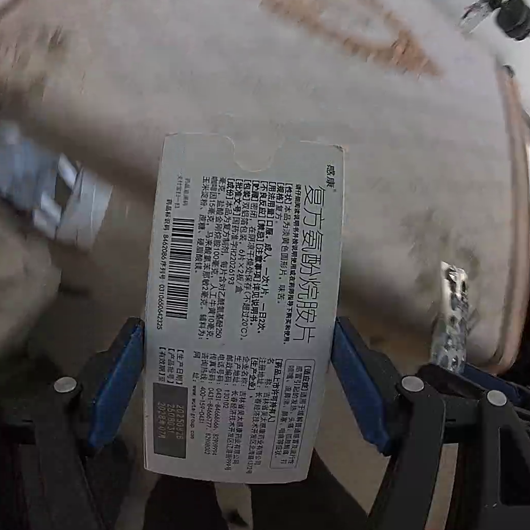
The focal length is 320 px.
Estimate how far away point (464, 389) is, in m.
0.100
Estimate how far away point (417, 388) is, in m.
0.068
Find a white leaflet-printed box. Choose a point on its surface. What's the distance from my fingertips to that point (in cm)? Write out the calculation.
Where the fingertips would meet: at (236, 321), depth ≈ 13.1 cm
White leaflet-printed box: at (244, 251), depth ≈ 10.8 cm
Ahead = object depth − fingertip depth = 10.8 − 13.1 = -2.3 cm
Right of the fingertips ≈ 0.3 cm
Down from the fingertips ≈ -3.0 cm
Total distance = √(ahead² + right² + down²) = √((-2.3)² + 0.3² + (-3.0)²) = 3.8 cm
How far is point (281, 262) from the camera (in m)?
0.108
